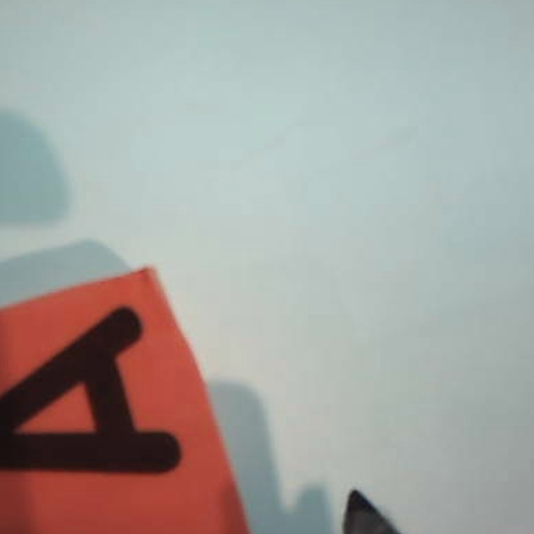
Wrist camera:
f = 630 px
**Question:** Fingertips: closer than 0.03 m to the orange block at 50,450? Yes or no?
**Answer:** yes

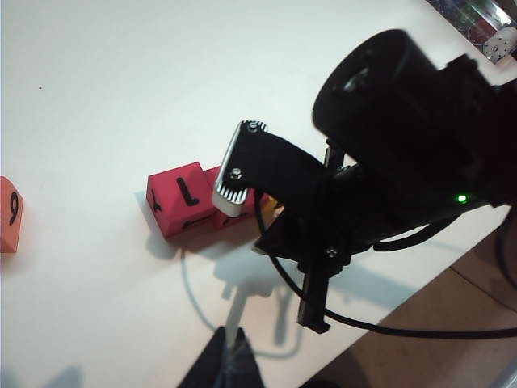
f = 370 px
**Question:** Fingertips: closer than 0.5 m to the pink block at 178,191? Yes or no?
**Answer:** yes

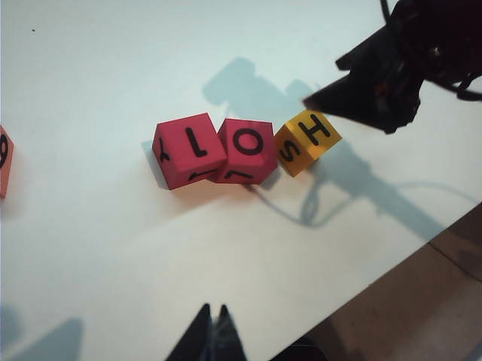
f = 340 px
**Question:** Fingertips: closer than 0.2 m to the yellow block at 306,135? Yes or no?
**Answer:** no

